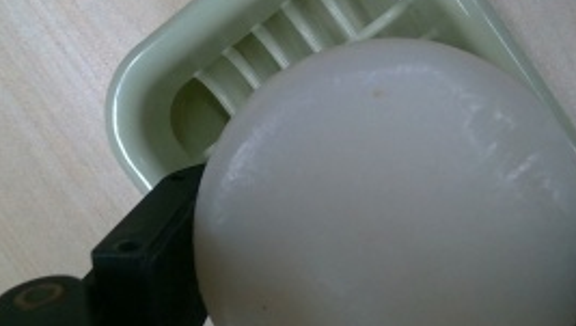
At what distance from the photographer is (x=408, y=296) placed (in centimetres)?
7.0

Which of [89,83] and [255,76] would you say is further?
[89,83]

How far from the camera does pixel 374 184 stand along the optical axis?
2.68 inches

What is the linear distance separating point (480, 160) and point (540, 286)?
0.02m

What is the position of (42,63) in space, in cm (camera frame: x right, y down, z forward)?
(-6.9, -2.8, 13.8)

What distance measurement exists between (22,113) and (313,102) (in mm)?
108

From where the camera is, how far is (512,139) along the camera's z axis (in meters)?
0.07

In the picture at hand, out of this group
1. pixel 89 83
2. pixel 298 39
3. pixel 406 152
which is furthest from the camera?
pixel 89 83

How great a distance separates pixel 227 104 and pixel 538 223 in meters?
0.08

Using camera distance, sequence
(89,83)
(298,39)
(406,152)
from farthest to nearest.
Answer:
(89,83) → (298,39) → (406,152)

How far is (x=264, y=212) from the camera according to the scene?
0.07 m

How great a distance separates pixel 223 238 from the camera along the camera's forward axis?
75 mm

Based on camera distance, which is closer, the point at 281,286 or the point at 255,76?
the point at 281,286

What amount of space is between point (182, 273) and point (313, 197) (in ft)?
0.08

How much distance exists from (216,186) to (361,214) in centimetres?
2.3

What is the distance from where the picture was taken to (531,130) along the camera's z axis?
0.07m

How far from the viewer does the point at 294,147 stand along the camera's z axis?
70mm

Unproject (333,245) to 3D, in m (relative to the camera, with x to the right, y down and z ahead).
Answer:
(0.007, 0.012, 0.070)

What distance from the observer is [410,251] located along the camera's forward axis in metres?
0.07

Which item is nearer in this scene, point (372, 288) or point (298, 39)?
point (372, 288)

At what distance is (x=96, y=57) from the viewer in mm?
135

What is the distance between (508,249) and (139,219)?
57 mm

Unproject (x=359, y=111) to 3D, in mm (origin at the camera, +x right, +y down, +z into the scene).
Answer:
(10, -8, 68)
